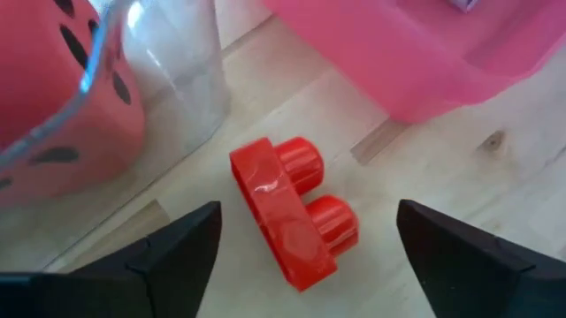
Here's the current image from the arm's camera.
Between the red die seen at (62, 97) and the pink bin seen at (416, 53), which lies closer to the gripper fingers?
pink bin
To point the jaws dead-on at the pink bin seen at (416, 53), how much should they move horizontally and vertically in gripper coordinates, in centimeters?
right: 3.8 / up: 5.7
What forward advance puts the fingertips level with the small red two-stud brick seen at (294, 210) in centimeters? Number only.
0.5
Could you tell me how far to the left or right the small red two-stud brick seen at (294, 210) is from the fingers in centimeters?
left: 0.7
